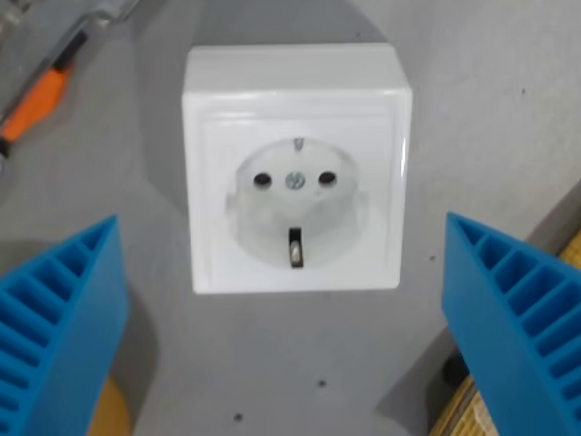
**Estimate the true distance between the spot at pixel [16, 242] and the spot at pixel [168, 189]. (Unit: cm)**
5.6 cm

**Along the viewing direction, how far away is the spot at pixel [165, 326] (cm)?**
29.8 cm

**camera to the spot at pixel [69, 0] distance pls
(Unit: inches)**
9.0 in

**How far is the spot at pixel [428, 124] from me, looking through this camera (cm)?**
26.9 cm

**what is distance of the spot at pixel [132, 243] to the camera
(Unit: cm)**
28.2 cm

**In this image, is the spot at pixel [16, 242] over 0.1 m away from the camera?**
Yep

